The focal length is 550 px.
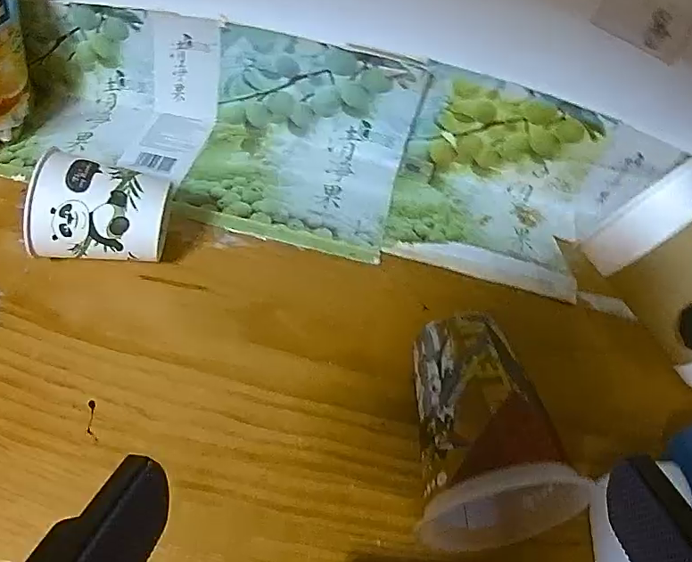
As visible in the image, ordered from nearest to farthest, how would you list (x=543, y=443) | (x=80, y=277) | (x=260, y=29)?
1. (x=543, y=443)
2. (x=80, y=277)
3. (x=260, y=29)

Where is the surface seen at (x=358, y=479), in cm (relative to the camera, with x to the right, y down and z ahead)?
(0.6, 10.7, 28.3)

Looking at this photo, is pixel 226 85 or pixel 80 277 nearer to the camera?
pixel 80 277

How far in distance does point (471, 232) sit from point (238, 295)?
0.181 m

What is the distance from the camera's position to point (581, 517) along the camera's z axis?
11.23 inches

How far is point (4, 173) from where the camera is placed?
368 millimetres

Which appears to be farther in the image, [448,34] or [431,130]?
[431,130]

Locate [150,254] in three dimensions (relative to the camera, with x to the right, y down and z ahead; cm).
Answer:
(-11.9, -1.7, 31.8)

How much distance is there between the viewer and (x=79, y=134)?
15.94 inches

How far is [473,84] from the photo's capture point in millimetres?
371

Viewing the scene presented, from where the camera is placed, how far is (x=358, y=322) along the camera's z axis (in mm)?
343

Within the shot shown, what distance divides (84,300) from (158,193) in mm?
83

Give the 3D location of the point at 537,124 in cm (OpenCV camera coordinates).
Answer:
(14.3, -12.0, 38.5)

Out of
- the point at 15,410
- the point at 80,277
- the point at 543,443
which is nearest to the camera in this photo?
the point at 543,443

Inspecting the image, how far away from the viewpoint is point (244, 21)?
35.9cm

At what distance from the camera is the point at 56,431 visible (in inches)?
10.49

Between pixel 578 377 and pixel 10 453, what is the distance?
0.360 metres

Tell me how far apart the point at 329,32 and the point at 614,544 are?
369 millimetres

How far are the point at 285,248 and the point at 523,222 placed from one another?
195 mm

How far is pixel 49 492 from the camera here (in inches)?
9.64

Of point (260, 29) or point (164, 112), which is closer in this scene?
point (260, 29)

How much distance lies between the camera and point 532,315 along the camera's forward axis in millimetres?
371

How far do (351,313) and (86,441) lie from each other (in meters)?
0.180
